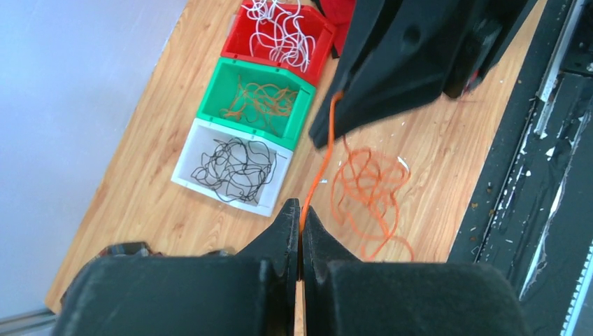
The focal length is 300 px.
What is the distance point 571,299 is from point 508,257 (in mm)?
84

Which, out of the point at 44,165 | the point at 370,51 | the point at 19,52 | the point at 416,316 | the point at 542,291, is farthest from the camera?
the point at 44,165

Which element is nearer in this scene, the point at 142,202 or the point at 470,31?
the point at 470,31

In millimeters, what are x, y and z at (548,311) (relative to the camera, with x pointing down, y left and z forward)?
(189, -334, 404)

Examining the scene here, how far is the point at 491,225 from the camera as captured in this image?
1.471 ft

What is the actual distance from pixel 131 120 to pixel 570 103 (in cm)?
82.6

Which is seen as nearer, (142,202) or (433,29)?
(433,29)

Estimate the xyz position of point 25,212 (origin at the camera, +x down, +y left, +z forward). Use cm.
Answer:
(7.8, 52.1, 56.2)

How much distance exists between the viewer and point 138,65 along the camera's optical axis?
658mm

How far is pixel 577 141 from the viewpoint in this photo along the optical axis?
0.433 metres

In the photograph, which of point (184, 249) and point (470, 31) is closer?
point (470, 31)

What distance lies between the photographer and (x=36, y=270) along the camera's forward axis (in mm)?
618

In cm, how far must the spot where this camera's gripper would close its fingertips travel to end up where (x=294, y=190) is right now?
39.5

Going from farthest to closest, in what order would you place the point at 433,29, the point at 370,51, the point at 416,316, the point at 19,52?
the point at 19,52, the point at 370,51, the point at 433,29, the point at 416,316

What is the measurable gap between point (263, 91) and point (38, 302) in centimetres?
66.4

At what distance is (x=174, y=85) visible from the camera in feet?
2.192

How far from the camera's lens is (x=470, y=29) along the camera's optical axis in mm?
132

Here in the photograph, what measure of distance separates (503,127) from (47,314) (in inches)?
38.24

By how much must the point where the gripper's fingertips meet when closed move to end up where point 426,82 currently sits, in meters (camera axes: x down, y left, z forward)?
(-0.066, -0.068, 0.012)

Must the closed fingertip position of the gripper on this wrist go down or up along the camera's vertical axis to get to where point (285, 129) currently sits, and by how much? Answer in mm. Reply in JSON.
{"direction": "up", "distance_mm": 91}

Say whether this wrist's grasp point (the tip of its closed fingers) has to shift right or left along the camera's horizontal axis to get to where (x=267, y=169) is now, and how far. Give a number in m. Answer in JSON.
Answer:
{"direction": "left", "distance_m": 0.062}

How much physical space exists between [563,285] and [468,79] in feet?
1.374

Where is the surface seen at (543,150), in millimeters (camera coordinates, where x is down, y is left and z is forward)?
(-31, -362, 446)

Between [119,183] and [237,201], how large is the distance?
0.346m

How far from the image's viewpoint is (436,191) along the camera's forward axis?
0.477 m

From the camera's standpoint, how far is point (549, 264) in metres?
0.414

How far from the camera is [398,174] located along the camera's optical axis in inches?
19.64
